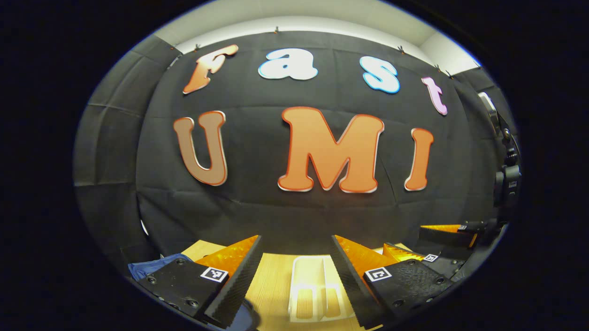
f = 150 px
Q1. Order the spot at <210, 136> and the spot at <238, 173> by distance to the camera: which is closest? Reply in plain English.
A1. The spot at <210, 136>, by the look of it.

Q2. I'd like the distance from the camera to the spot at <327, 154>. Report lengths in centimetres. Reply in plain English.
A2. Depth: 47.4 cm.

Q3. What distance separates the spot at <282, 192> from the camera? Report lengths in centimetres. Reply in plain English.
A3. About 51.3 cm.

Q4. Distance, the spot at <237, 98> to the spot at <210, 136>? Report lengths in centimetres. Reply in plain English.
A4. Best guess: 18.4 cm.

Q5. Guess how far the spot at <237, 98> is from the lens. Report lengths in centimetres. Reply in plain English.
A5. Approximately 46.4 cm.

